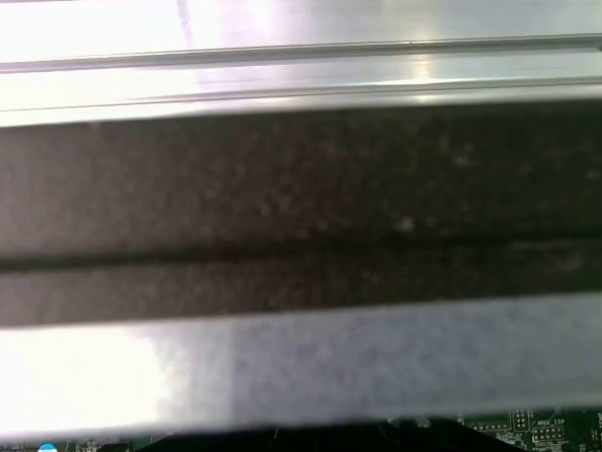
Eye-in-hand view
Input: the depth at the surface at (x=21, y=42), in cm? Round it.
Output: Somewhere near 20 cm.
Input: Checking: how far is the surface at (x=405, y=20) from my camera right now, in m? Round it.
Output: The camera is 0.21 m from the surface at (x=405, y=20).
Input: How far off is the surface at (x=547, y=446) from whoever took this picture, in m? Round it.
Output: It's 0.17 m away.
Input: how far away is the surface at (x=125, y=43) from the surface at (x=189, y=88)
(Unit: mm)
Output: About 40 mm, straight-line.
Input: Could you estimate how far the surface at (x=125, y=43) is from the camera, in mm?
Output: About 199 mm from the camera.
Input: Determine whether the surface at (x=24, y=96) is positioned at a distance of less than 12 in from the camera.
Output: Yes.
